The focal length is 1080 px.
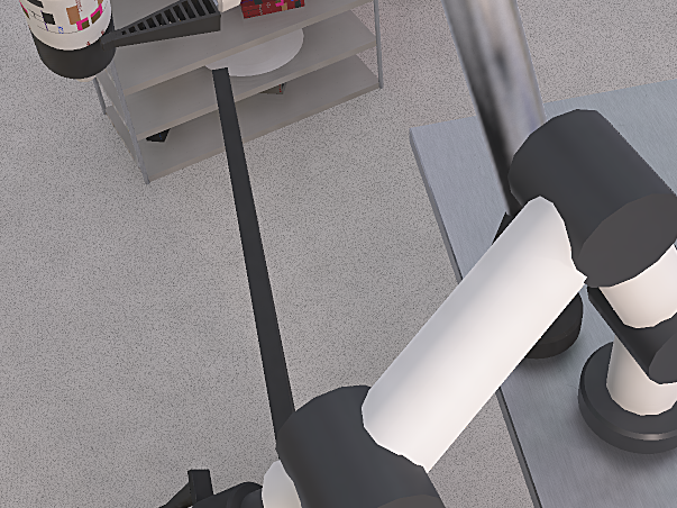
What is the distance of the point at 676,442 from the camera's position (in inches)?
43.40

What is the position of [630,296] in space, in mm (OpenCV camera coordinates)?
(252, 36, 930)

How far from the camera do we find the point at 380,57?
103.82 inches

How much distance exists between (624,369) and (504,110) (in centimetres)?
29.2

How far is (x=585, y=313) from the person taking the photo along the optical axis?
1.239 metres

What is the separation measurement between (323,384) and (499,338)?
1343 mm

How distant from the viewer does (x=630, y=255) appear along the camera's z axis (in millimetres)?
843

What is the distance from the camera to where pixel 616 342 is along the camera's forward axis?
1067 millimetres

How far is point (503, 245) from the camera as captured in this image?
2.752 feet

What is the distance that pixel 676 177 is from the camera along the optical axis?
1.369 m

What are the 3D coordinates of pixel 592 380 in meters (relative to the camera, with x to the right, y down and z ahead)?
(0.267, 0.133, 1.137)

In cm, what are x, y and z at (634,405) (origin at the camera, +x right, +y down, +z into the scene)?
(30.2, 15.4, 109.7)

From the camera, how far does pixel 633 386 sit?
107.6cm

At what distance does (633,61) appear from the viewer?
2704mm
